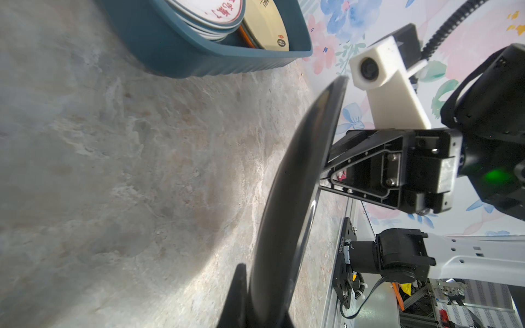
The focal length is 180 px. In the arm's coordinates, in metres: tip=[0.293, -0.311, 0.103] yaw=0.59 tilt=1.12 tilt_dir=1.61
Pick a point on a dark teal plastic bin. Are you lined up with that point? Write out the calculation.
Dark teal plastic bin: at (174, 51)
Going straight down, the gripper lands at: (177, 264)
Offset right in the picture: about -0.051 m
Offset up in the picture: about 0.139 m
Picture right, in the arm's axes = (cos(yaw), sin(yaw)) = (cos(0.59), sin(0.59)) = (0.831, 0.556)
Picture up, in the arm's axes = (-sin(yaw), cos(yaw)) = (-0.556, 0.831)
Move = offset right * picture right + offset up * picture up = -0.051 * (0.831, 0.556) + 0.139 * (-0.556, 0.831) = (-0.120, 0.087) m
New position = tip + move = (0.293, -0.311) + (-0.120, 0.087) = (0.173, -0.224) m
Length of the move = sqrt((-0.120)^2 + 0.087^2) = 0.148 m
Lined up (within 0.02 m)? 0.148 >= 0.02, so no
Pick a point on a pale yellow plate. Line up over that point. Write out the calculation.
Pale yellow plate: at (263, 21)
Going straight down, the gripper lands at: (177, 264)
Offset right in the picture: about 0.085 m
Offset up in the picture: about 0.376 m
Picture right, in the arm's axes = (cos(yaw), sin(yaw)) = (cos(0.59), sin(0.59)) = (0.831, 0.556)
Picture up, in the arm's axes = (-sin(yaw), cos(yaw)) = (-0.556, 0.831)
Move = offset right * picture right + offset up * picture up = 0.085 * (0.831, 0.556) + 0.376 * (-0.556, 0.831) = (-0.138, 0.360) m
New position = tip + move = (0.293, -0.311) + (-0.138, 0.360) = (0.155, 0.049) m
Length of the move = sqrt((-0.138)^2 + 0.360^2) = 0.386 m
Lined up before the move (within 0.02 m)? 0.386 >= 0.02, so no
